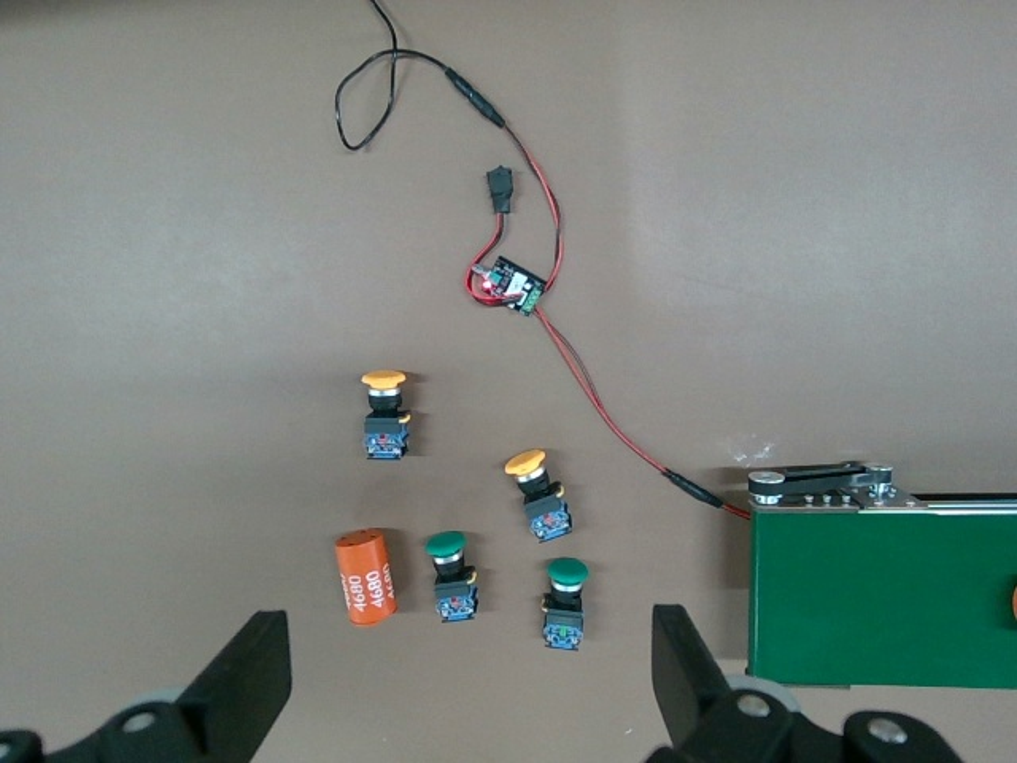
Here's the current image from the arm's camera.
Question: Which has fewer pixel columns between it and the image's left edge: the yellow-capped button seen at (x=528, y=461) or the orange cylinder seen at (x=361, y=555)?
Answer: The orange cylinder.

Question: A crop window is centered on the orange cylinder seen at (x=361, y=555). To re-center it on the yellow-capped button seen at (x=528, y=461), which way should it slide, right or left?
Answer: Right.

